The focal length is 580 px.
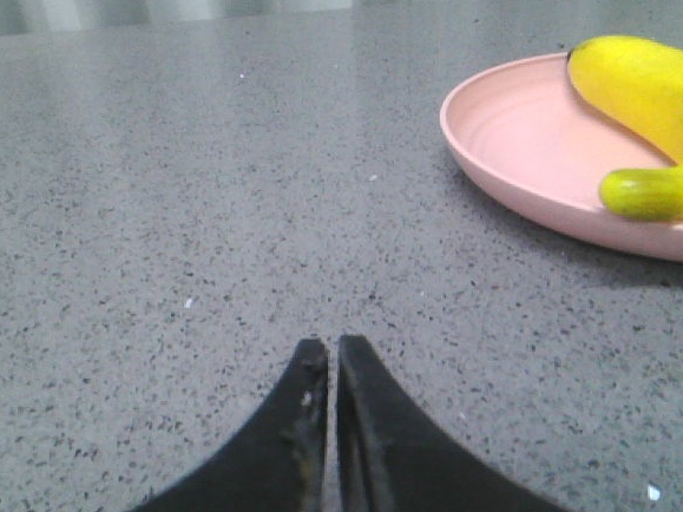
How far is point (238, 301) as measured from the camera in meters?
0.22

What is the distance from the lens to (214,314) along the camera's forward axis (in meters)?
0.21

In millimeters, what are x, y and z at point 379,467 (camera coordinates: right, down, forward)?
(4, 24, 68)

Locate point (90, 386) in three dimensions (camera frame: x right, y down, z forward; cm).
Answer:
(-8.1, 4.2, 18.8)

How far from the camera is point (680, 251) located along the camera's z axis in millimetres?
205

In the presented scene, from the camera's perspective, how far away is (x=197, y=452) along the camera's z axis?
165 mm

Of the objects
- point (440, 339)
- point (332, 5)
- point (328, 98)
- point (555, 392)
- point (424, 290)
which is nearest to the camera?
point (555, 392)

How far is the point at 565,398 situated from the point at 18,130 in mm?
369

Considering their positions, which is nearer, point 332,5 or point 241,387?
point 241,387

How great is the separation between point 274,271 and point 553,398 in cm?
11.3

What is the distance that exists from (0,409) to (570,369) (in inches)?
6.97

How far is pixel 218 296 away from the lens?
22.3 centimetres

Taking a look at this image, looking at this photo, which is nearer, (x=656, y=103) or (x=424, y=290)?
(x=424, y=290)

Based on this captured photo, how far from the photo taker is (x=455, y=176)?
0.29 m

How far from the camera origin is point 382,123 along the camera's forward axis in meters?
0.35

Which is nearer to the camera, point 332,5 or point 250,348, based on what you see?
point 250,348

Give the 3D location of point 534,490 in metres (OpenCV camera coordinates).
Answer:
(0.049, 0.059, 0.151)

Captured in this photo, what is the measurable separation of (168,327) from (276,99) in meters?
0.24

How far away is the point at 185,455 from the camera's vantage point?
0.539ft

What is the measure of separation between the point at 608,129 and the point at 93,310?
0.880ft

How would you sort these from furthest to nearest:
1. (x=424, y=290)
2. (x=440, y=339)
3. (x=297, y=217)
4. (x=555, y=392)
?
(x=297, y=217), (x=424, y=290), (x=440, y=339), (x=555, y=392)

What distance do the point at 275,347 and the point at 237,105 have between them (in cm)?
24.7

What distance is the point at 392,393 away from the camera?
0.09 metres
